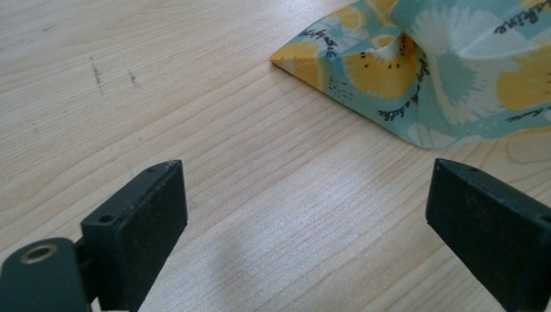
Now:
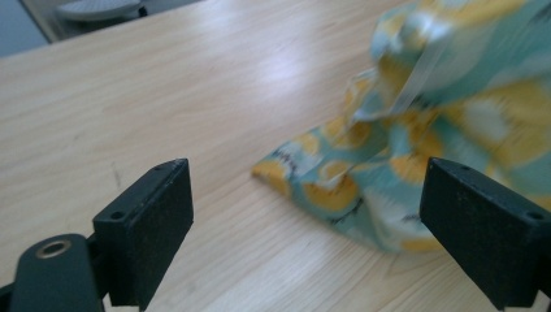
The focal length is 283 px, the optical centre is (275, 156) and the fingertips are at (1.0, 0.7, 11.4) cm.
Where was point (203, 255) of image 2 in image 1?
[207, 164]
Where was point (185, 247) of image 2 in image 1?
[183, 154]
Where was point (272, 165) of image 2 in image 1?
[299, 47]
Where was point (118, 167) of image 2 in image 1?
[98, 61]
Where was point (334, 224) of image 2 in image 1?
[390, 120]
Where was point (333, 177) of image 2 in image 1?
[389, 42]
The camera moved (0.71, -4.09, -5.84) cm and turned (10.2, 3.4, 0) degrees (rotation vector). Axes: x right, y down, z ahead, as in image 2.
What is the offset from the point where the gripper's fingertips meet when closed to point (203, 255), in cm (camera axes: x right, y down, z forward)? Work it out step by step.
In image 1: (207, 164)
Lens distortion: small
Corrected for the turn = (207, 164) rotated by (-10.2, -3.4, 0) degrees = (187, 216)
Parallax in y = 216 - 255 = -39 px
Pixels from centre = 216 - 156 = 60 px
Depth = (focal length · move down - pixels from centre · move ahead) / parallax = (283 · (-4.09) - 60 · (-5.84)) / (-39) = (-1157.47 - (-350.4)) / (-39) = -807.07 / (-39) = 20.7 cm
Right of the camera = (x - centre x) · depth / focal length = (203 - 275) · 20.7 / 283 = -5.3 cm
Down from the camera = (y - centre y) · depth / focal length = (255 - 156) · 20.7 / 283 = 7.2 cm
From the fingertips = (right, down, depth) - fingertips = (-5.3, 7.2, 20.7) - (1.0, 0.7, 11.4) = (-6.3, 6.5, 9.3) cm
If I closed now, would that point be between the fingertips? no
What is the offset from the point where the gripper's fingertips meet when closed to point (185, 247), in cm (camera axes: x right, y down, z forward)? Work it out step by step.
In image 1: (183, 154)
Lens distortion: small
Corrected for the turn = (183, 154) rotated by (-10.2, -3.4, 0) degrees = (162, 205)
Parallax in y = 205 - 247 = -42 px
Pixels from centre = 205 - 156 = 49 px
Depth = (focal length · move down - pixels from centre · move ahead) / parallax = (283 · (-4.09) - 49 · (-5.84)) / (-42) = (-1157.47 - (-286.16)) / (-42) = -871.31 / (-42) = 20.7 cm
Right of the camera = (x - centre x) · depth / focal length = (185 - 275) · 20.7 / 283 = -6.6 cm
Down from the camera = (y - centre y) · depth / focal length = (247 - 156) · 20.7 / 283 = 6.7 cm
From the fingertips = (right, down, depth) - fingertips = (-6.6, 6.7, 20.7) - (1.0, 0.7, 11.4) = (-7.6, 6.0, 9.3) cm
If I closed now, would that point be between the fingertips? no
